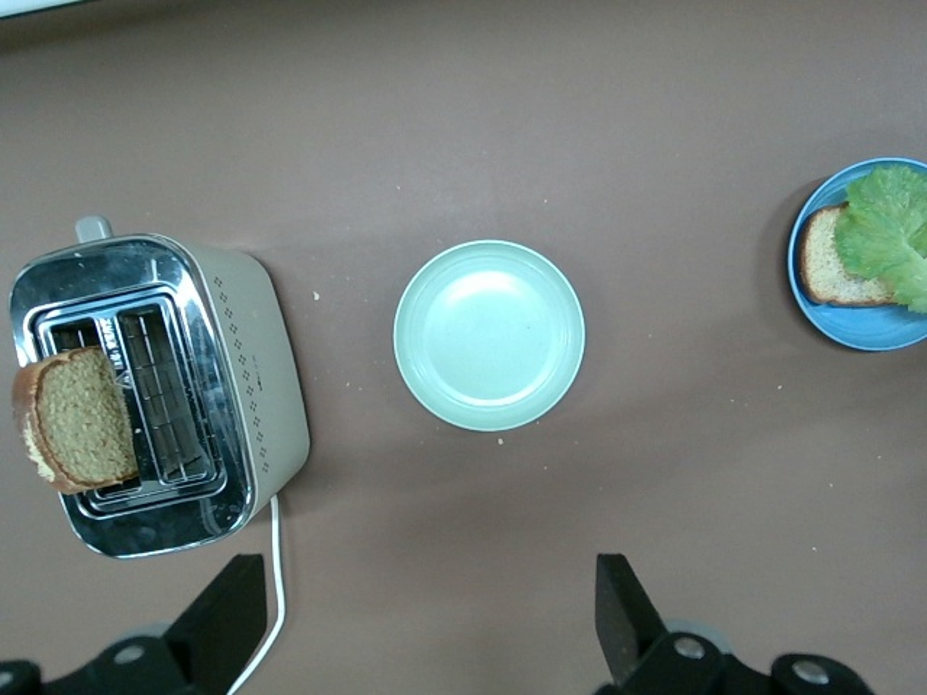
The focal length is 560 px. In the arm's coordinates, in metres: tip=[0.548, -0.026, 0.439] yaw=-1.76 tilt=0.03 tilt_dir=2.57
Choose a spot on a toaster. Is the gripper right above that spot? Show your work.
Toaster: pixel (184, 317)
Going straight down, the gripper lands at: (464, 362)
Gap right in the image ≈ -0.206 m
Gap up in the image ≈ 0.061 m
Image right, in the arm's axes = (cos(yaw), sin(yaw)) = (cos(-1.76), sin(-1.76)) = (-0.188, -0.982)
Image up, in the arm's axes = (-sin(yaw), cos(yaw)) = (0.982, -0.188)
Move = gap right * image right + gap up * image up = -0.206 * (-0.188, -0.982) + 0.061 * (0.982, -0.188) = (0.099, 0.191) m
Goal = tip + move = (0.548, -0.026) + (0.099, 0.191) = (0.647, 0.165) m
Distance to move = sqrt(0.099^2 + 0.191^2) = 0.215 m
Lined up (within 0.02 m)? 0.215 >= 0.02, so no
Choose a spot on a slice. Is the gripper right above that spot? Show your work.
Slice: pixel (68, 406)
Going straight down, the gripper lands at: (464, 362)
Gap right in the image ≈ -0.284 m
Gap up in the image ≈ 0.001 m
Image right, in the arm's axes = (cos(yaw), sin(yaw)) = (cos(-1.76), sin(-1.76)) = (-0.188, -0.982)
Image up, in the arm's axes = (-sin(yaw), cos(yaw)) = (0.982, -0.188)
Move = gap right * image right + gap up * image up = -0.284 * (-0.188, -0.982) + 0.001 * (0.982, -0.188) = (0.054, 0.279) m
Goal = tip + move = (0.548, -0.026) + (0.054, 0.279) = (0.602, 0.253) m
Distance to move = sqrt(0.054^2 + 0.279^2) = 0.284 m
Lined up (within 0.02 m)? 0.284 >= 0.02, so no
